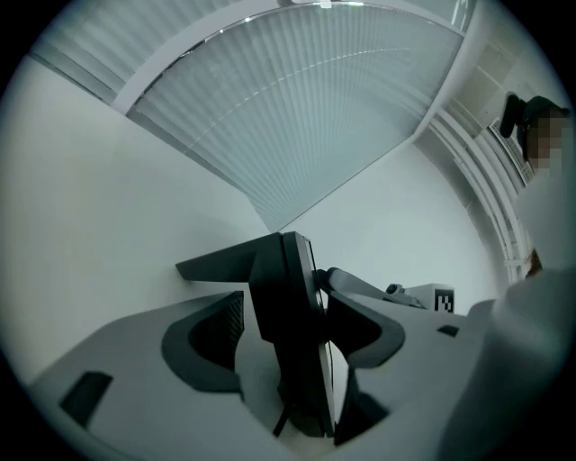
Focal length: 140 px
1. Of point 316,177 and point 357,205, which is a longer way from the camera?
point 357,205
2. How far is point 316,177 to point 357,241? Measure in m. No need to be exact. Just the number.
0.69
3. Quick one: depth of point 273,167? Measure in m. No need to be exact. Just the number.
0.46
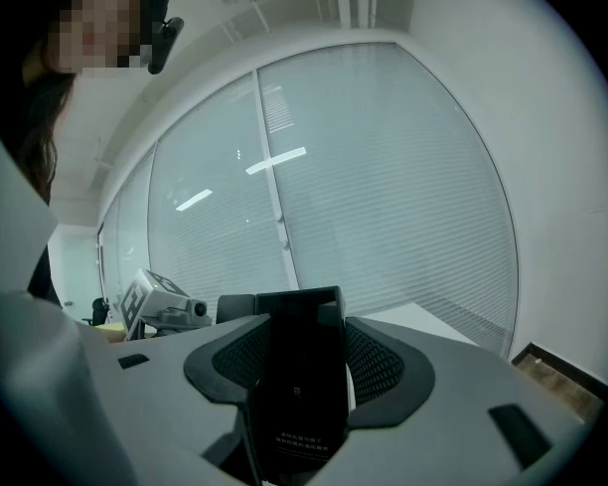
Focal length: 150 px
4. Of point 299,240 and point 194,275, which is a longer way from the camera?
point 194,275
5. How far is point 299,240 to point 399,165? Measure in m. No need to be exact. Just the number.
0.49
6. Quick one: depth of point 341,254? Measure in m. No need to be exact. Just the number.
0.53
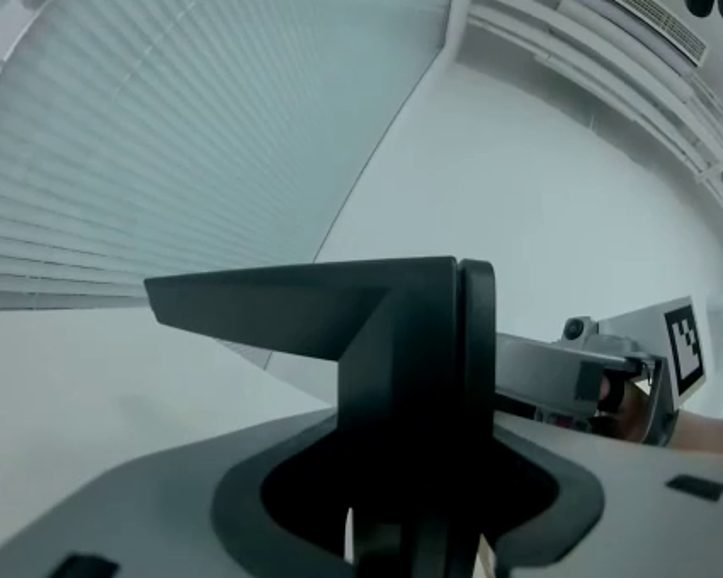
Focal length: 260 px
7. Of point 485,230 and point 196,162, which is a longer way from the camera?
point 485,230
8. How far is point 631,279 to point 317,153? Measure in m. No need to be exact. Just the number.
1.79
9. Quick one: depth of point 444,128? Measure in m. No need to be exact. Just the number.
1.25
